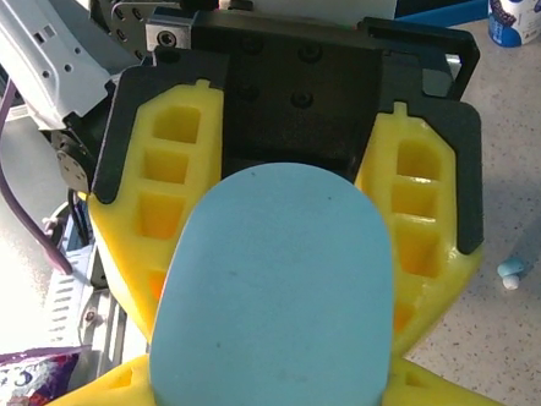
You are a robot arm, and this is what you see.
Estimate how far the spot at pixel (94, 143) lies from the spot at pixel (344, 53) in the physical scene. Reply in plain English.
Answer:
The vector from the spot at pixel (344, 53) to the spot at pixel (94, 143) has a length of 32.1 cm.
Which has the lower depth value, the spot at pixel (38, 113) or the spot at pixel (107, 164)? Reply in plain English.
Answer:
Between the spot at pixel (38, 113) and the spot at pixel (107, 164), the lens is nearest to the spot at pixel (107, 164).
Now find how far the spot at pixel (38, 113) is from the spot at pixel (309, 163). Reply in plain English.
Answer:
From the spot at pixel (309, 163) to the spot at pixel (38, 113) it is 31.9 cm.
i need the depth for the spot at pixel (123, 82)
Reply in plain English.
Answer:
From the viewpoint of this photo, the spot at pixel (123, 82) is 11.6 cm away.
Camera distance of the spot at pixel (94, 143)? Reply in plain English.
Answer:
From the viewpoint of this photo, the spot at pixel (94, 143) is 40.3 cm away.
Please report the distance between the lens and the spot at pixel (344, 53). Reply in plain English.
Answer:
Measured from the camera, the spot at pixel (344, 53) is 13.0 cm away.
